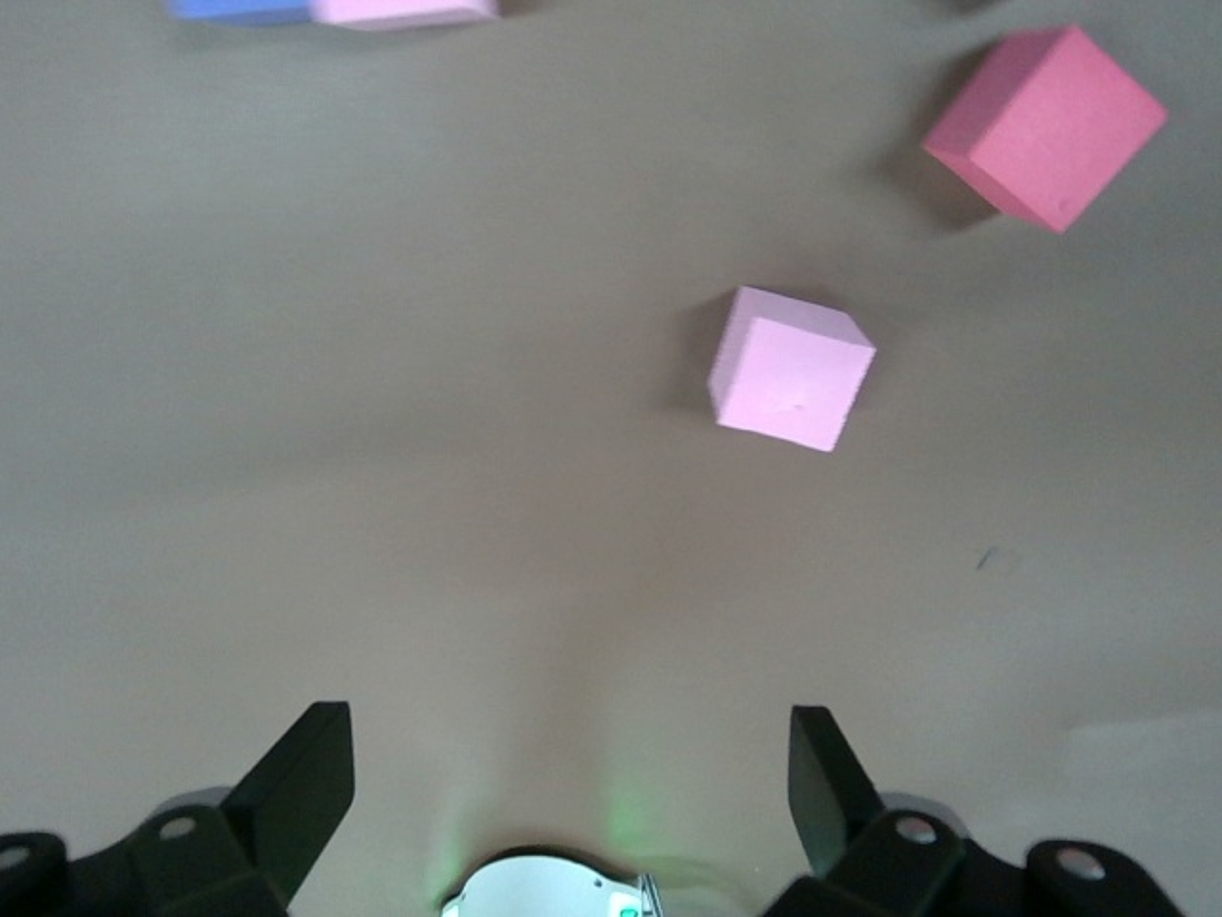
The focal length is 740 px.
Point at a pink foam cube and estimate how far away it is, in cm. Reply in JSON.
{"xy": [1051, 119], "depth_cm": 31.5}
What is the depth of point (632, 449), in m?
0.462
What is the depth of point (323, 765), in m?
0.138
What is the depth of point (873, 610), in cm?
51.8
